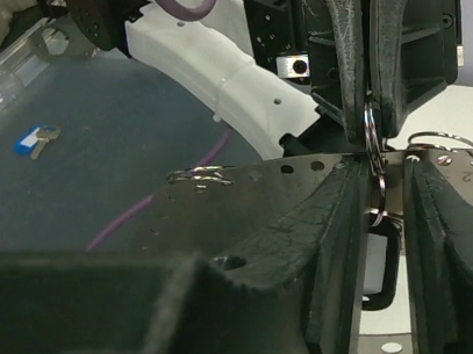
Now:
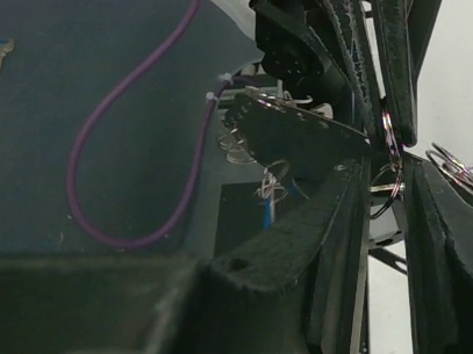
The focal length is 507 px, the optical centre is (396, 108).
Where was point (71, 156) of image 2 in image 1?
[74, 250]
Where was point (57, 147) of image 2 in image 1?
[64, 239]
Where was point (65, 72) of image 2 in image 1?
[96, 167]
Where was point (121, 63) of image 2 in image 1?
[149, 168]
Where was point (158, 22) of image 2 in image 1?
[194, 137]
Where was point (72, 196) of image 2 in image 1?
hidden
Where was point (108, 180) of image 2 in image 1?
hidden
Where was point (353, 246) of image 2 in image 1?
on the gripper
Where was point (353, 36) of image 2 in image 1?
moved
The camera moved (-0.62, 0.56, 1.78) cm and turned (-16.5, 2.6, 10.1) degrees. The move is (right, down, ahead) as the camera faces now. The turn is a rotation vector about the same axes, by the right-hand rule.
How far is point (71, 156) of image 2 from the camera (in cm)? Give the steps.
In image 1: (74, 250)
Lens distortion: small
Without the rotation = (74, 250) rotated by (16.5, -2.6, -10.1) degrees = (76, 157)
Disparity in x = 76 - 71 = 5 px, too small to triangulate
Depth ≈ 49.9 cm
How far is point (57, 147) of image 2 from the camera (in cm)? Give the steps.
In image 1: (64, 239)
Lens distortion: too large to triangulate
Depth ≈ 50.6 cm
